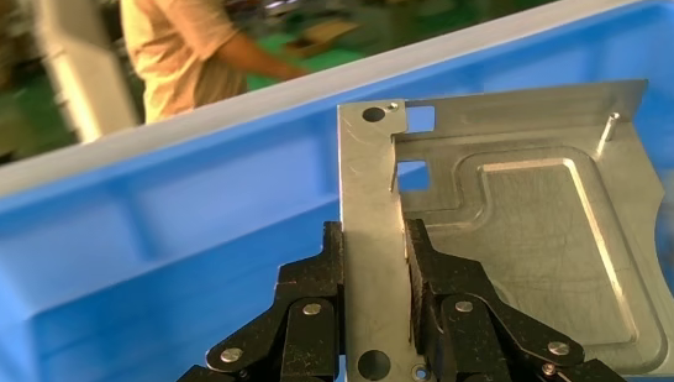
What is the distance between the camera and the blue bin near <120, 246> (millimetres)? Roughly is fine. Around 278 millimetres.
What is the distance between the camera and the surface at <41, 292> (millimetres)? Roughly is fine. Around 271 millimetres.
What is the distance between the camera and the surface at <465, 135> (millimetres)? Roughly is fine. Around 204 millimetres.
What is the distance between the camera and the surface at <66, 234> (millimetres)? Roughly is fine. Around 262 millimetres.
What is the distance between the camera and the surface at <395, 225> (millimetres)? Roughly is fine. Around 164 millimetres.
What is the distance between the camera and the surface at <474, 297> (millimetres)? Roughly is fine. Around 120 millimetres.
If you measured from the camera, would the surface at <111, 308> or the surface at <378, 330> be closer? The surface at <378, 330>.
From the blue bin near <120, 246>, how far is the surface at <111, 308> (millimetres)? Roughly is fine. Around 32 millimetres.
